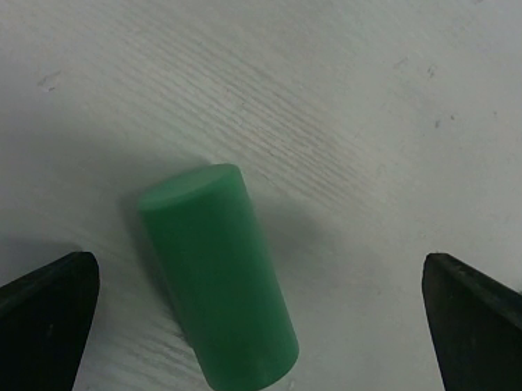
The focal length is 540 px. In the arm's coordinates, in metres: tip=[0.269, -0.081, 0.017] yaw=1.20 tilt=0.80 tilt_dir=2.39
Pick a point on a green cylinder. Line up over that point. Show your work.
Green cylinder: pixel (206, 235)
Where the gripper would land: (254, 291)
Gap right in the picture: about -0.015 m
Gap up in the picture: about 0.018 m
Picture right, in the arm's axes = (cos(yaw), sin(yaw)) = (cos(1.20), sin(1.20)) = (0.362, 0.932)
Picture up, in the arm's axes = (-sin(yaw), cos(yaw)) = (-0.932, 0.362)
Move = gap right * picture right + gap up * picture up = -0.015 * (0.362, 0.932) + 0.018 * (-0.932, 0.362) = (-0.022, -0.007) m
Goal = tip + move = (0.269, -0.081) + (-0.022, -0.007) = (0.247, -0.088) m
Length of the move = sqrt((-0.022)^2 + (-0.007)^2) = 0.023 m
Already lined up (within 0.02 m)? 0.023 >= 0.02, so no
